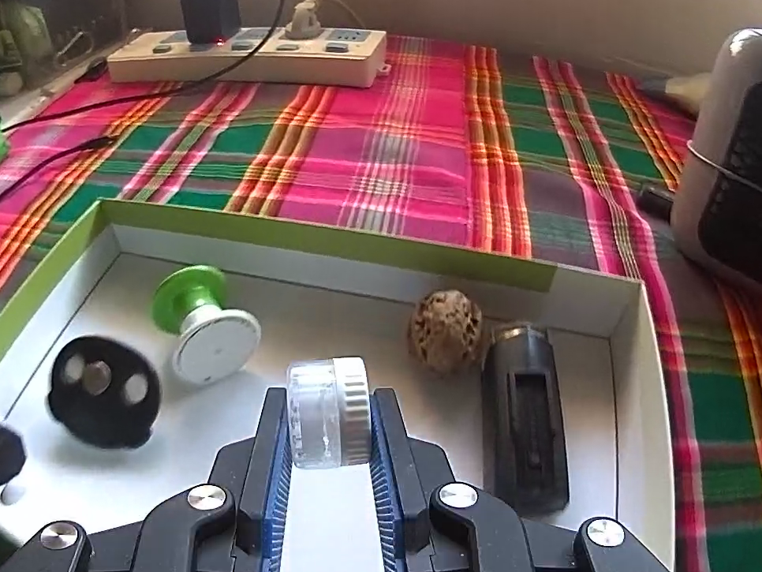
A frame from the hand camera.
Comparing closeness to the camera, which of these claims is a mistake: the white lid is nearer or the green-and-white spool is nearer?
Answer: The green-and-white spool is nearer.
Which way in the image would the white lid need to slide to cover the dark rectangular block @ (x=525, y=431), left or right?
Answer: Right.
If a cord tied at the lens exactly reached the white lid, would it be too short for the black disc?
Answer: Yes.
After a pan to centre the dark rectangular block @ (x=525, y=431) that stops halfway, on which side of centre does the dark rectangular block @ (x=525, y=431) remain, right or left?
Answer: Right.
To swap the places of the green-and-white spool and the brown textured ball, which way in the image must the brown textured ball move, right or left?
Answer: Left.
